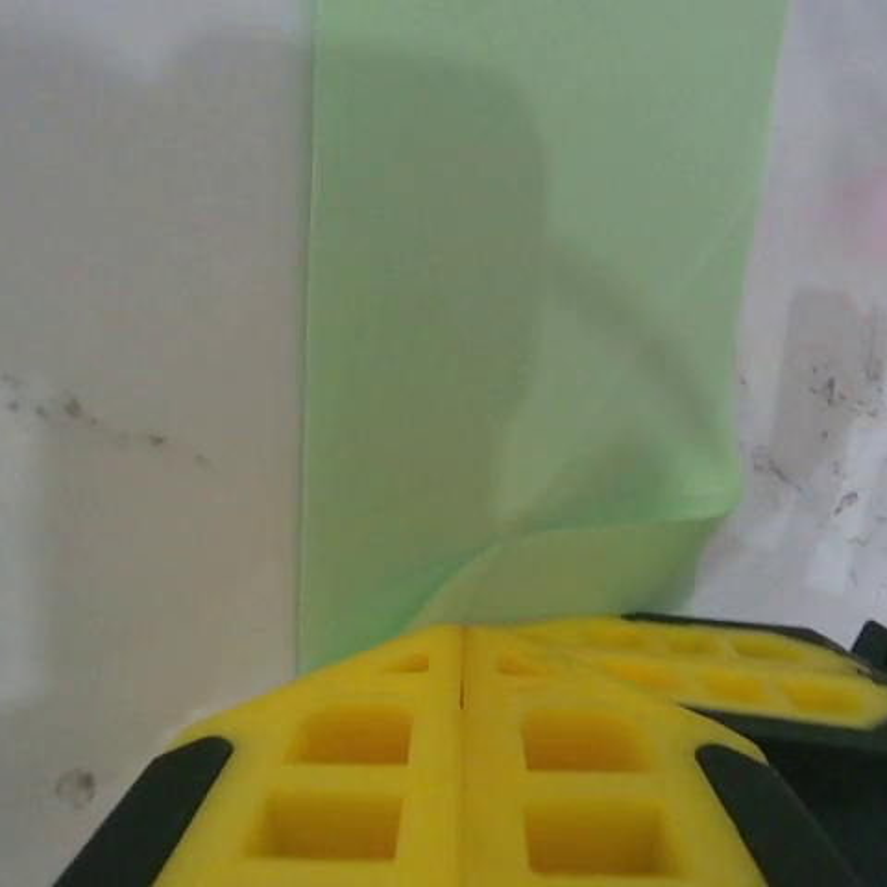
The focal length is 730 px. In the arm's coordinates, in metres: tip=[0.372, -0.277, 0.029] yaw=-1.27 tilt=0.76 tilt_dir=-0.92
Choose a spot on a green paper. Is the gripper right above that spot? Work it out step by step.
Green paper: at (538, 167)
Spot straight below the gripper: (391, 618)
Offset right in the image ≈ 0.027 m
Offset up in the image ≈ 0.064 m
Image right, in the arm's axes = (cos(yaw), sin(yaw)) = (cos(-1.27), sin(-1.27)) = (0.296, -0.955)
Image up, in the arm's axes = (-sin(yaw), cos(yaw)) = (0.955, 0.296)
Move = offset right · image right + offset up · image up = 0.027 · (0.296, -0.955) + 0.064 · (0.955, 0.296) = (0.069, -0.007) m
Goal = tip + move = (0.372, -0.277) + (0.069, -0.007) = (0.441, -0.284) m
Distance to move = √(0.069² + (-0.007)²) = 0.069 m
Lined up (within 0.02 m)? 0.069 ≥ 0.02, so no
